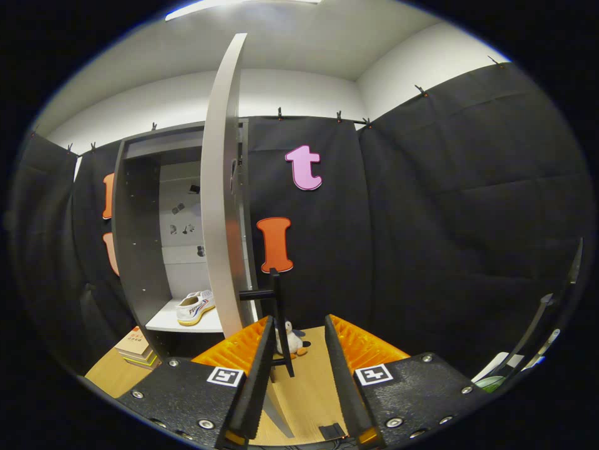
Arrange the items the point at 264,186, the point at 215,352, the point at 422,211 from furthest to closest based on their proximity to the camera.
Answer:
the point at 264,186 → the point at 422,211 → the point at 215,352

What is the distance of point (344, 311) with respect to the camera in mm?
1042

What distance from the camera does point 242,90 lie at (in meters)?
1.114

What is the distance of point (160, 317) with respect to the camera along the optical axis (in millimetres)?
462

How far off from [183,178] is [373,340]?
81.8 centimetres

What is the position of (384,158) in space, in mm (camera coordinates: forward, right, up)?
(989, 454, 417)

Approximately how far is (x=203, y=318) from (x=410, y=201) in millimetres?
1003

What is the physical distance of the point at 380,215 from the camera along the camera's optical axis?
3.413 feet

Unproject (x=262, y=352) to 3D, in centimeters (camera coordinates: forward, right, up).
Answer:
(9.1, -2.1, -8.0)

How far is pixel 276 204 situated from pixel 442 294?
3.030 feet

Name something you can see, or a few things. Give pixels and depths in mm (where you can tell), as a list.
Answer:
- black bar handle [278,312]
- small plush toy [293,340]: 632 mm
- shoe cabinet door [221,207]
- grey shoe cabinet [136,238]: 465 mm

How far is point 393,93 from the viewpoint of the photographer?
107.2 centimetres

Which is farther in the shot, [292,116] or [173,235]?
[292,116]

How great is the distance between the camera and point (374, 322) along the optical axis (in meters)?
1.071

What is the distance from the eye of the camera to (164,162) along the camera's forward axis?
597 mm

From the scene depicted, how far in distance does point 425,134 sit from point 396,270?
79.3 centimetres

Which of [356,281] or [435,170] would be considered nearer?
[435,170]

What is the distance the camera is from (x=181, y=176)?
26.78 inches
